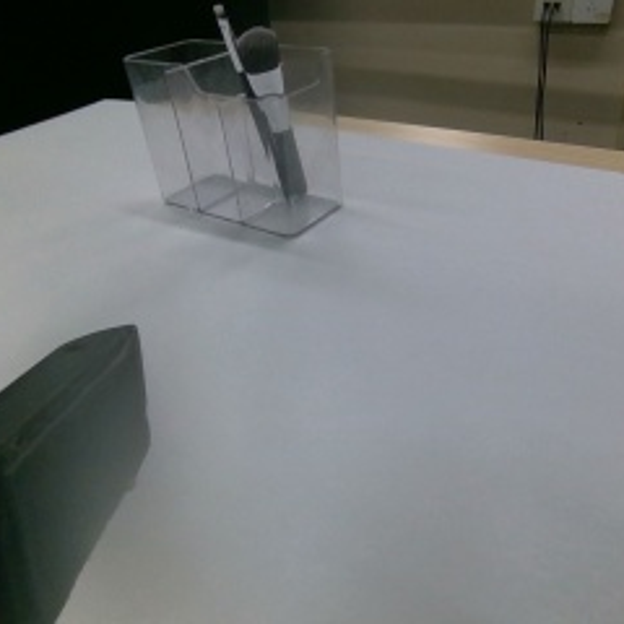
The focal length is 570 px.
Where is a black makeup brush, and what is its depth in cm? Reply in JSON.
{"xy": [256, 45], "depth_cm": 27.7}
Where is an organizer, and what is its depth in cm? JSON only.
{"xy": [230, 178], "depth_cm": 35.1}
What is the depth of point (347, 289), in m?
0.303
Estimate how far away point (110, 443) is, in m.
0.079
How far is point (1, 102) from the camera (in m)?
0.868
